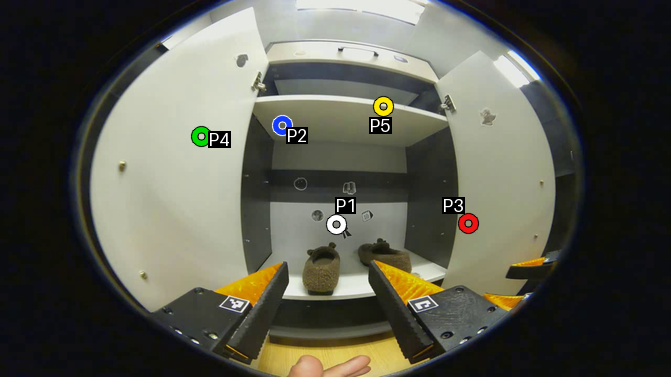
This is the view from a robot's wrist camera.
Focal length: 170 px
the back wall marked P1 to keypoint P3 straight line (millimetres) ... 399
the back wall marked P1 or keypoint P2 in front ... keypoint P2
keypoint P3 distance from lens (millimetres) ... 276
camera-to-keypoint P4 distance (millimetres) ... 136
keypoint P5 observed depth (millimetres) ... 317
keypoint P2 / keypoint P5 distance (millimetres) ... 272
